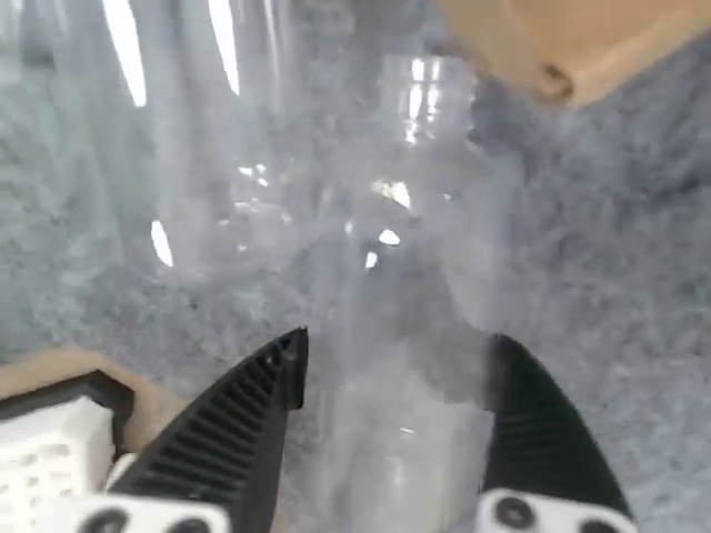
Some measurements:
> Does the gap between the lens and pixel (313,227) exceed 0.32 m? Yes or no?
No.
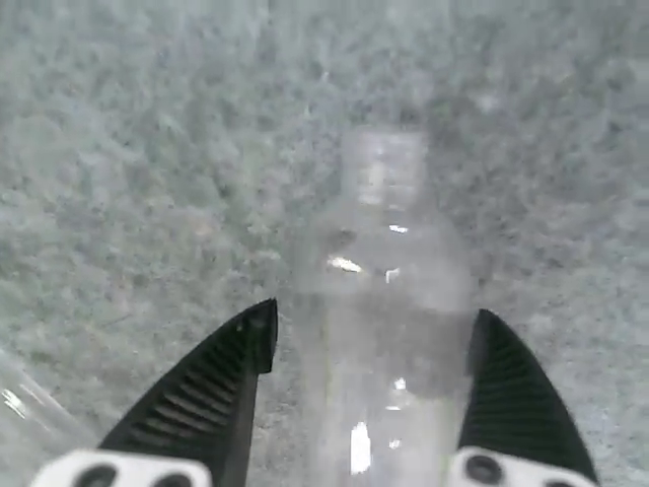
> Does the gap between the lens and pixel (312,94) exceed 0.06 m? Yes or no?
Yes.
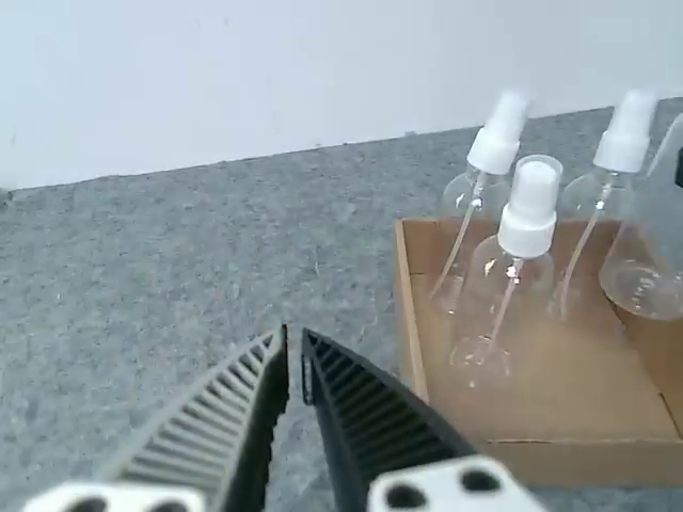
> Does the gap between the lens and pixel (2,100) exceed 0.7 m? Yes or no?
No.
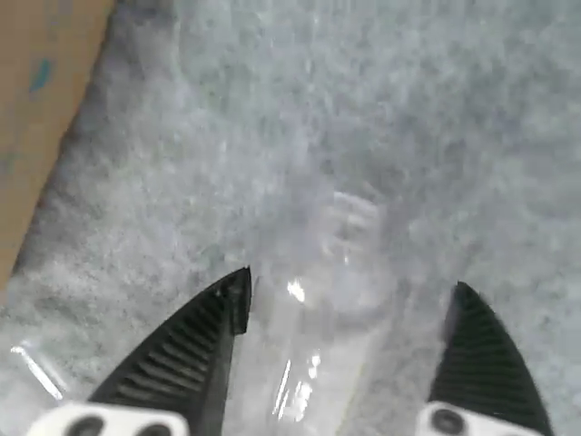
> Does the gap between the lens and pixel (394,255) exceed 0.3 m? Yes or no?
No.
